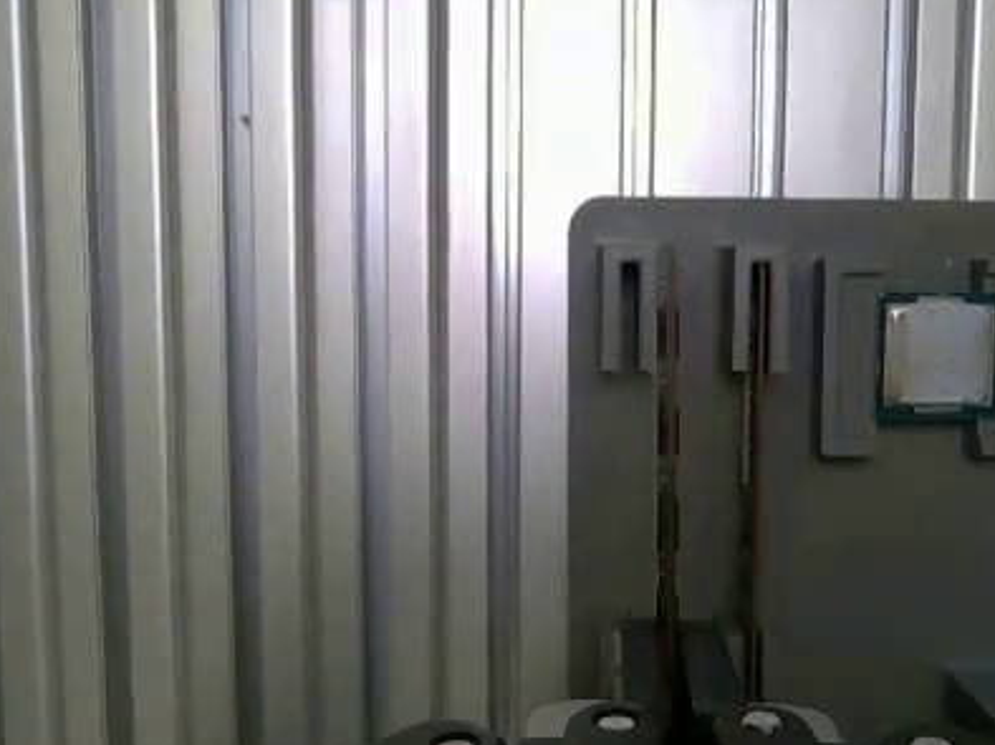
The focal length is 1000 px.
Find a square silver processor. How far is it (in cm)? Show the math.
Location: (935, 337)
Edges: (939, 299), (939, 410)
Span in the image = 410 − 299 = 111 px
True span ≈ 3.2 cm
Depth = focal length × true span / span in the image = 1000 × 3.2 / 111 = 28.8 cm
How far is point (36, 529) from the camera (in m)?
0.302
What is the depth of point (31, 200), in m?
0.293
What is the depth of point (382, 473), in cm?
30.4
